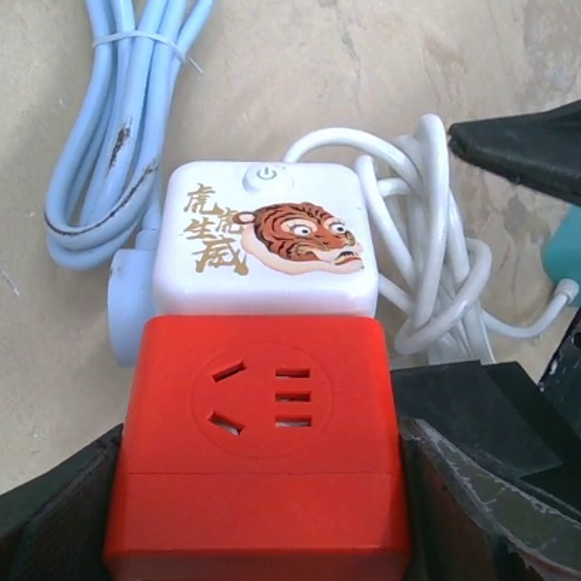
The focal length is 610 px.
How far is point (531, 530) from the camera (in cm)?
9.0
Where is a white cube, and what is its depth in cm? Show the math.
Pixel: (266, 242)
Edges: (160, 237), (372, 240)
Apparent size = √((372 − 160)² + (240 − 237)²) = 212 px
Physical size ≈ 5.3 cm
Depth = focal length × physical size / apparent size = 610 × 5.3 / 212 = 15.2 cm
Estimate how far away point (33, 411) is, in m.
0.233
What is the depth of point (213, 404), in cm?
12.9
